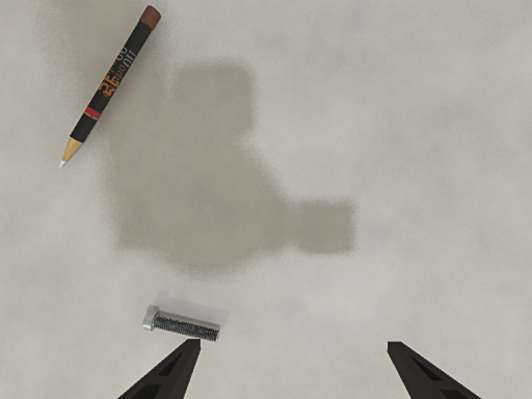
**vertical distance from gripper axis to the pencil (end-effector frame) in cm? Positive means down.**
-11.9

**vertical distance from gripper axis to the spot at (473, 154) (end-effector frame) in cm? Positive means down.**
-7.3

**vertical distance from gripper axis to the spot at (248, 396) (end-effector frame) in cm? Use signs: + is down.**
+8.5

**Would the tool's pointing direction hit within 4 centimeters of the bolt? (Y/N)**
N

